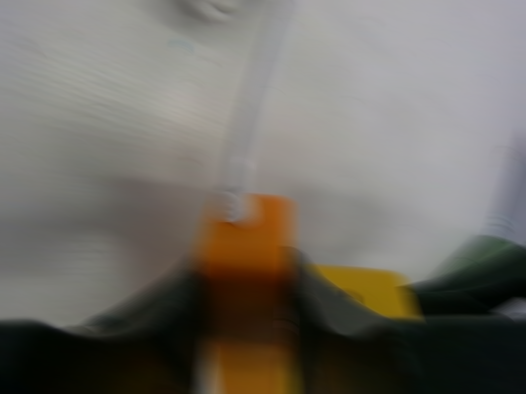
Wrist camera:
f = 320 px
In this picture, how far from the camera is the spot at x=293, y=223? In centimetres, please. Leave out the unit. 26.1
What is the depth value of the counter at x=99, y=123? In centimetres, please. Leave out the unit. 15.4
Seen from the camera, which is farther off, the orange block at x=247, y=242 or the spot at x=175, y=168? spot at x=175, y=168
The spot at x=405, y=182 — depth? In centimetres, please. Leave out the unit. 37.0
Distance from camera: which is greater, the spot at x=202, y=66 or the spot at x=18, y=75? spot at x=202, y=66
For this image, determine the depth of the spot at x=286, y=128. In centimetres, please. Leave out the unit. 23.3
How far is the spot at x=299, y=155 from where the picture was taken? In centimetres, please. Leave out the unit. 24.8
